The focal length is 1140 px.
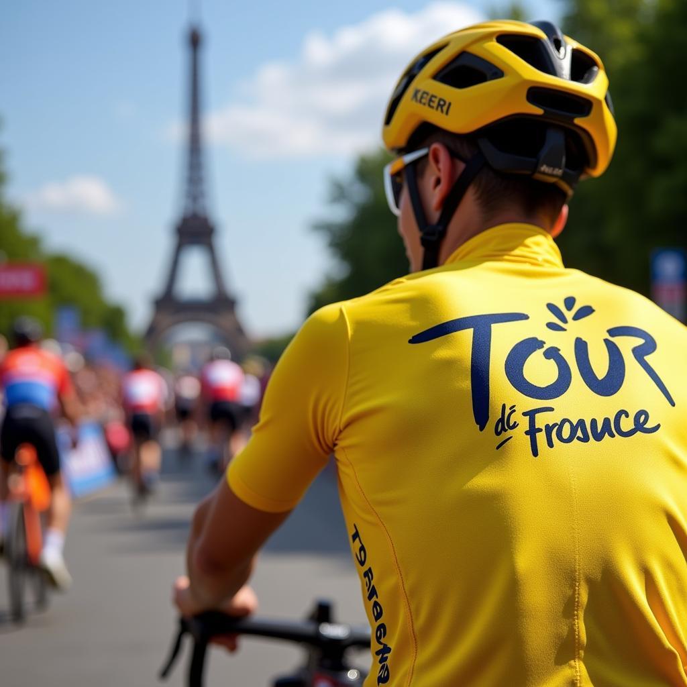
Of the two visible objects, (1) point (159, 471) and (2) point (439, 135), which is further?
(1) point (159, 471)

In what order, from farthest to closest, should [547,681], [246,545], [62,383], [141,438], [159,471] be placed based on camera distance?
[159,471] → [141,438] → [62,383] → [246,545] → [547,681]

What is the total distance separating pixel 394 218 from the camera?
152ft

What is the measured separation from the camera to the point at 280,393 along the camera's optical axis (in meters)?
1.89

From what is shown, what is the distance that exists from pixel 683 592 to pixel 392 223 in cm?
4788

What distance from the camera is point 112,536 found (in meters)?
13.3

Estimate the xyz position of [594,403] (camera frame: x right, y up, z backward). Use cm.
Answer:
(40, -10, -181)

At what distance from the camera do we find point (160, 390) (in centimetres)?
1902

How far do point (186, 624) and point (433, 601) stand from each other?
107 centimetres

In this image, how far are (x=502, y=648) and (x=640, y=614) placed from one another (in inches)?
8.3

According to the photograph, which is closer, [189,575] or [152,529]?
[189,575]

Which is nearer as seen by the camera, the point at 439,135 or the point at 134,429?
the point at 439,135

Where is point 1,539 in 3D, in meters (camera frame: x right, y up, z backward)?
(-2.52, -1.44, -8.40)

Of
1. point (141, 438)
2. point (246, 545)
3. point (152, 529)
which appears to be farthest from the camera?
point (141, 438)

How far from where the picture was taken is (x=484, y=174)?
6.90 feet

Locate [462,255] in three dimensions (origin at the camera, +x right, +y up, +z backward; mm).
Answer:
(220, 163, -2117)

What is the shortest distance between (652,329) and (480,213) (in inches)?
15.5

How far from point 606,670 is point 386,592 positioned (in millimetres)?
346

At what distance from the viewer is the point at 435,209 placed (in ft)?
7.23

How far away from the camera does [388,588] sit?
5.78ft

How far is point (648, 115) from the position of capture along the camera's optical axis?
2547 cm

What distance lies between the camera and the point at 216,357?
1762 cm

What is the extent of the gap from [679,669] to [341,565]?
354 inches
